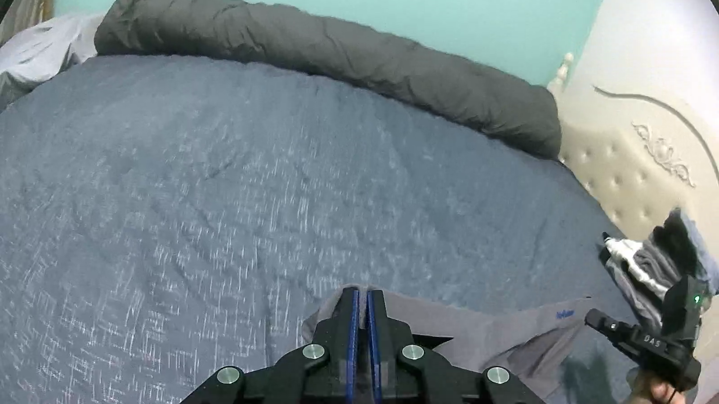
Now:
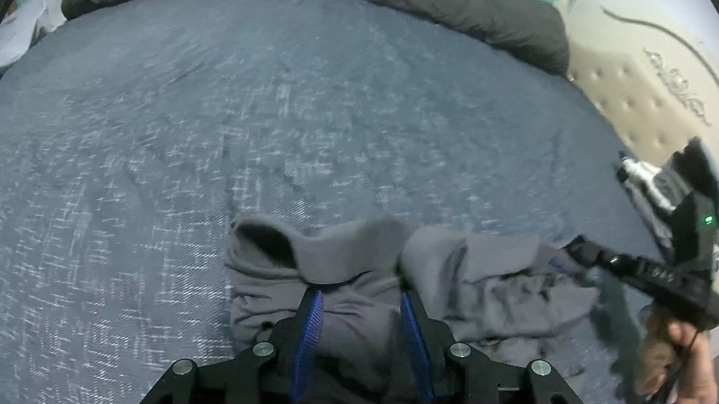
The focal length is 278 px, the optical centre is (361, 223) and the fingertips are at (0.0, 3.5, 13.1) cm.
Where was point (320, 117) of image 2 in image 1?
[333, 234]
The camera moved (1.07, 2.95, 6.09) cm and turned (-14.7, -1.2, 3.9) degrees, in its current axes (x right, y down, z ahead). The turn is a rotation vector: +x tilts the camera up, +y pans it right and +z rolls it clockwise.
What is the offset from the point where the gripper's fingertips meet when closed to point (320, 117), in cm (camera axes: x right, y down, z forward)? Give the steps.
In image 1: (333, 234)
Lens distortion: too large to triangulate
Depth ≈ 22.3 cm
Right of the camera ≈ -3.4 cm
Down from the camera ≈ -9.0 cm
From the fingertips = (right, down, depth) − fingertips = (-3.4, -9.0, 22.3) − (0.0, 3.5, 13.1) = (-3.4, -12.5, 9.2) cm
Between the fingers? no
